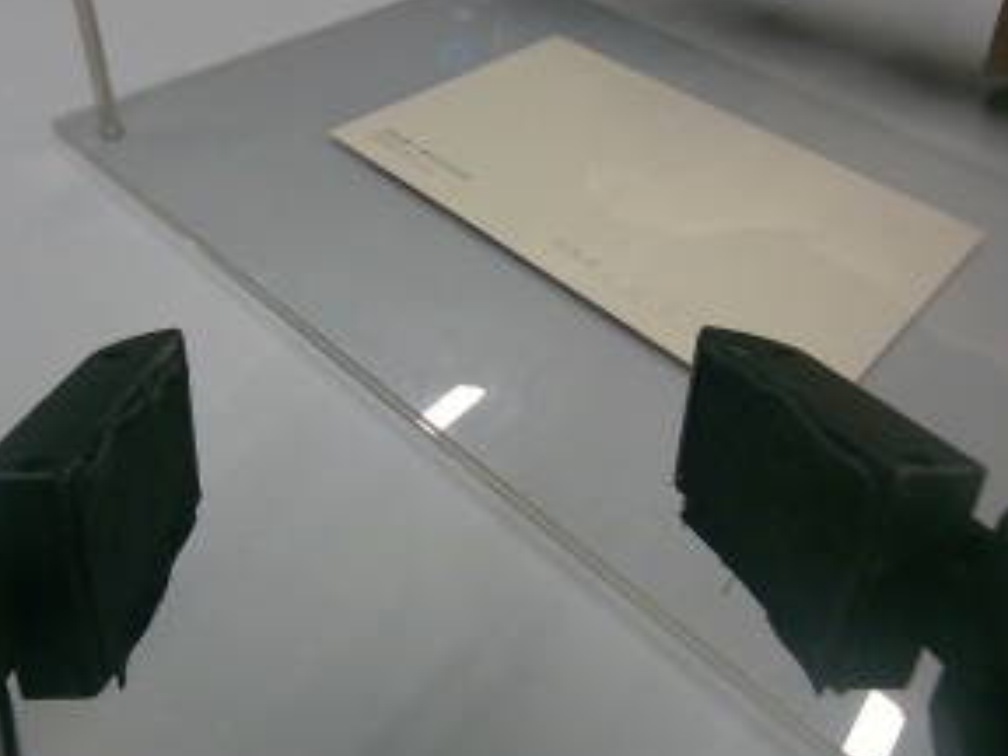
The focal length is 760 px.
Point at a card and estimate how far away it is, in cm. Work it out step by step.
Location: (680, 204)
Edges: (406, 99), (902, 328)
Size in the image = √((902 - 406)² + (328 - 99)²) = 546 px
Actual size ≈ 18.7 cm
Distance = focal length × actual size / size in the image = 760 × 18.7 / 546 = 26.0 cm
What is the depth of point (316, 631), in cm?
15.4
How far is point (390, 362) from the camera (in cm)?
20.3
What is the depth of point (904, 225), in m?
0.26
